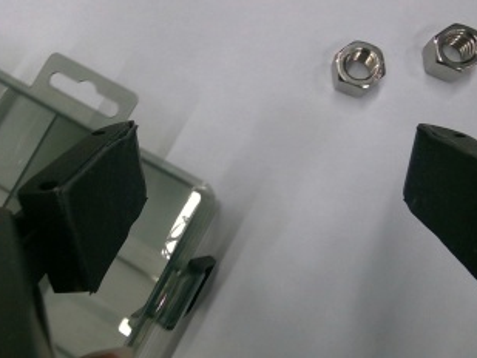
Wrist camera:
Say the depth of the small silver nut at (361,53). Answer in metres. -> around 0.150 metres
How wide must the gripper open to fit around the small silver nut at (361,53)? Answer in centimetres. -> around 2.2 centimetres
